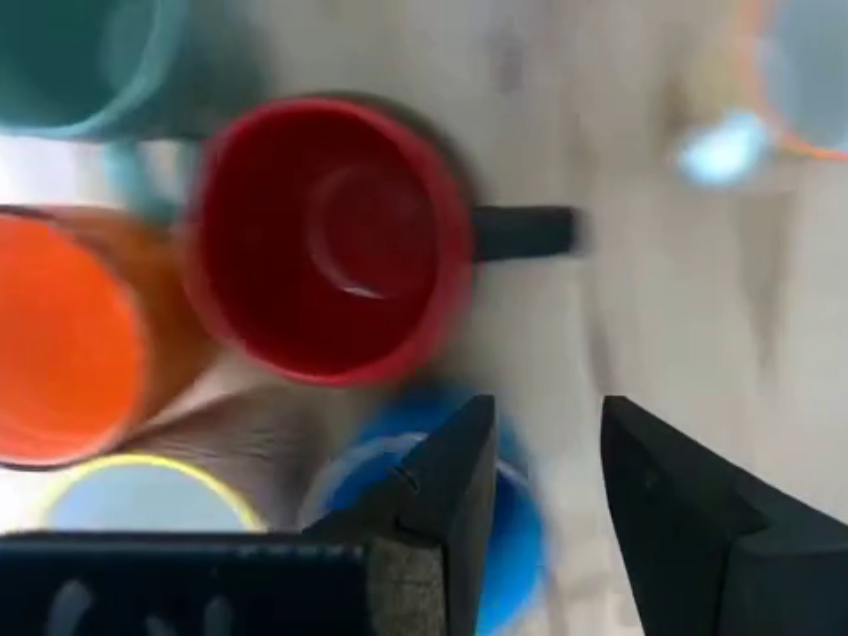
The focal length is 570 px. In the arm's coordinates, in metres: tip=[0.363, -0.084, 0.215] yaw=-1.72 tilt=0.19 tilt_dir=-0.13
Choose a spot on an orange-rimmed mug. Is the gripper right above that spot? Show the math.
Orange-rimmed mug: at (73, 345)
Going straight down, the gripper lands at: (525, 296)
Offset right in the image ≈ -0.153 m
Offset up in the image ≈ -0.001 m
Image right, in the arm's axes = (cos(yaw), sin(yaw)) = (cos(-1.72), sin(-1.72)) = (-0.149, -0.989)
Image up, in the arm's axes = (-sin(yaw), cos(yaw)) = (0.989, -0.149)
Move = offset right × image right + offset up × image up = -0.153 × (-0.149, -0.989) + (-0.001) × (0.989, -0.149) = (0.022, 0.151) m
Goal = tip + move = (0.363, -0.084) + (0.022, 0.151) = (0.385, 0.067) m
Distance to move = √(0.022² + 0.151²) = 0.153 m
Lined up (within 0.02 m)? 0.153 ≥ 0.02, so no
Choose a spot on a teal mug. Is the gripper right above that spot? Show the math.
Teal mug: at (108, 71)
Going straight down, the gripper lands at: (525, 296)
Offset right in the image ≈ -0.191 m
Offset up in the image ≈ 0.109 m
Image right, in the arm's axes = (cos(yaw), sin(yaw)) = (cos(-1.72), sin(-1.72)) = (-0.149, -0.989)
Image up, in the arm's axes = (-sin(yaw), cos(yaw)) = (0.989, -0.149)
Move = offset right × image right + offset up × image up = -0.191 × (-0.149, -0.989) + 0.109 × (0.989, -0.149) = (0.136, 0.173) m
Goal = tip + move = (0.363, -0.084) + (0.136, 0.173) = (0.499, 0.089) m
Distance to move = √(0.136² + 0.173²) = 0.220 m
Lined up (within 0.02 m)? 0.220 ≥ 0.02, so no
